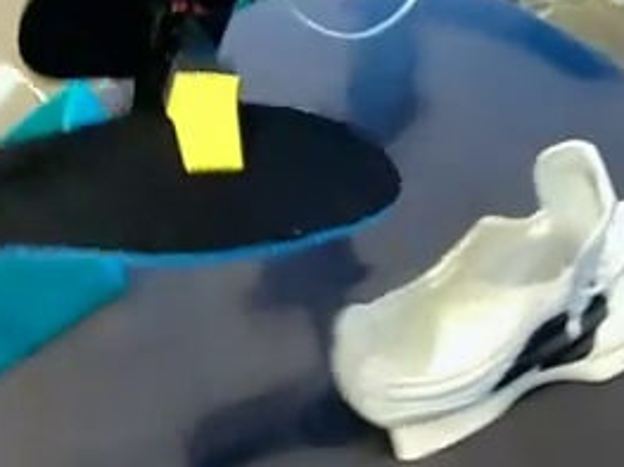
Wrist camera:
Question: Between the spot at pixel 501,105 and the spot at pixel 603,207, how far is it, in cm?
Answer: 35.3 cm.

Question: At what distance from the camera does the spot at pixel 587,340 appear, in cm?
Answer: 28.2 cm.

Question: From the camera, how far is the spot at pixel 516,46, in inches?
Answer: 23.8 in.

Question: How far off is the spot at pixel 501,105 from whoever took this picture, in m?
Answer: 0.530 m.

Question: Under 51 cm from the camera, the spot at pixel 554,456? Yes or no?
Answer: Yes.

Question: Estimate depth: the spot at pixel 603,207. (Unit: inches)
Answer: 8.3 in.

